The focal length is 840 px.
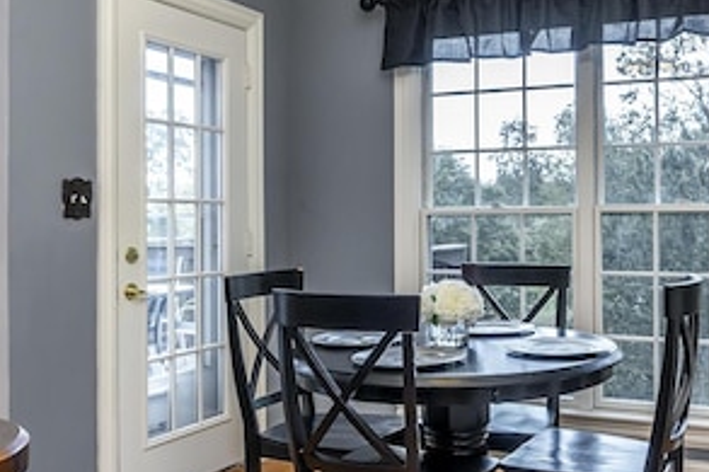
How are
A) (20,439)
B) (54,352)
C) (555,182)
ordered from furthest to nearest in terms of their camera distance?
1. (555,182)
2. (54,352)
3. (20,439)

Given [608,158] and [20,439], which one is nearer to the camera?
[20,439]

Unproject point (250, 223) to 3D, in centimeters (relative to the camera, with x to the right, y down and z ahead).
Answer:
(-47, -6, 401)

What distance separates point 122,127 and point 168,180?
332mm

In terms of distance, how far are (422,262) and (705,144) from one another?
1381mm

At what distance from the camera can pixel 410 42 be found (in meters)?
3.82

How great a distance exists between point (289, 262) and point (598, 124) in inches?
66.1

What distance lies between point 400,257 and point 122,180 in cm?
131

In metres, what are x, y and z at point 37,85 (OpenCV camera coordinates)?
(-1.06, -0.51, 3.00)

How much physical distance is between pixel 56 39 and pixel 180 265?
1032 millimetres

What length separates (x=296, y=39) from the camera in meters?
4.26

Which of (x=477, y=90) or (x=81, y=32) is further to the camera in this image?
(x=477, y=90)

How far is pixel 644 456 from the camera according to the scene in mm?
2335

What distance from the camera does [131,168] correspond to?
3357mm

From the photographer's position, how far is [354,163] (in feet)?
13.5

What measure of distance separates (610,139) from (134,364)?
215cm

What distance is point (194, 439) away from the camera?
145 inches

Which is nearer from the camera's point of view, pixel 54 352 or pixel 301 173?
pixel 54 352

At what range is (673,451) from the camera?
2270mm

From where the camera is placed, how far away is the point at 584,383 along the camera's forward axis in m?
2.24

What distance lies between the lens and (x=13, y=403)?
9.57 ft

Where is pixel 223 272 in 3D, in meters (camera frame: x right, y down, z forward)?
(-0.57, 0.16, 3.88)

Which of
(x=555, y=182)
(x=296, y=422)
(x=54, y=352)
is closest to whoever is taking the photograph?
(x=296, y=422)
